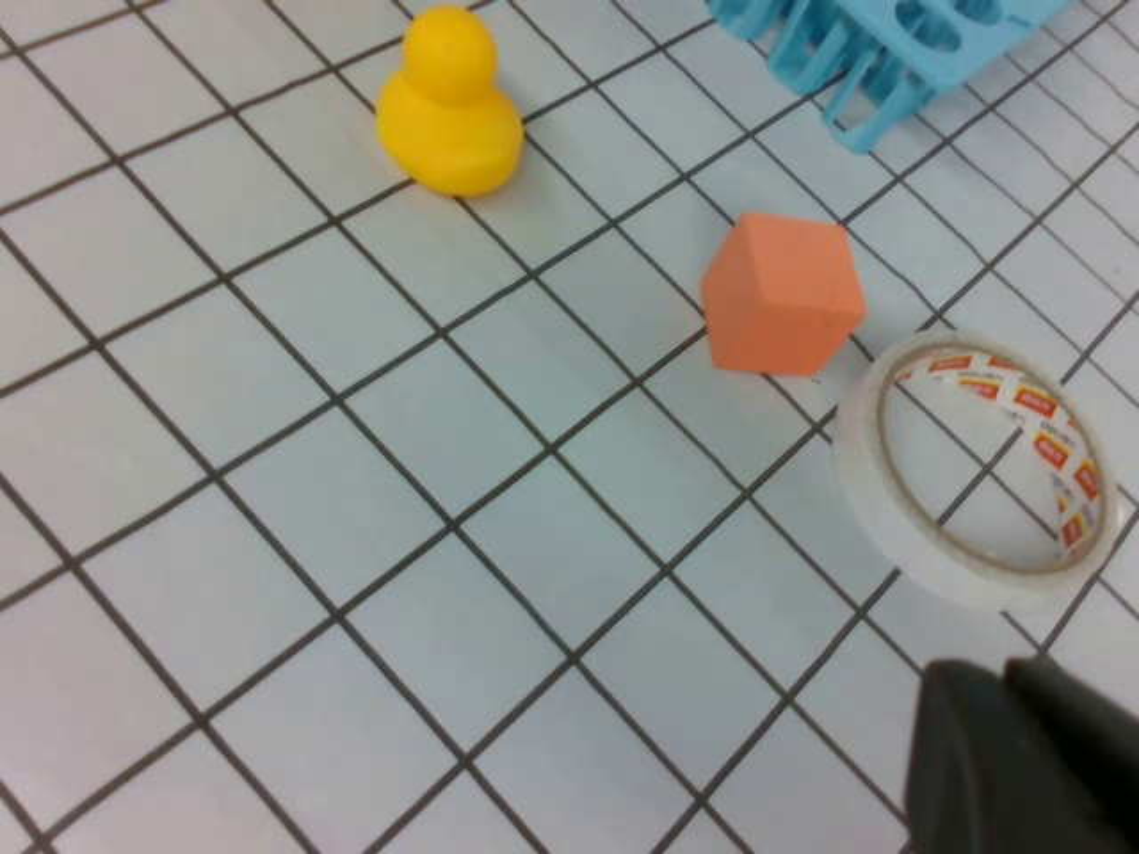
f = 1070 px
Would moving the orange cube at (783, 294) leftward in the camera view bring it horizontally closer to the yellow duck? Yes.
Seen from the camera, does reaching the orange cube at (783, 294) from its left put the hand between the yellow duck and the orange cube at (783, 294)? Yes.
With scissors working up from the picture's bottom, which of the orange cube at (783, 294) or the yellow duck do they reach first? The orange cube.
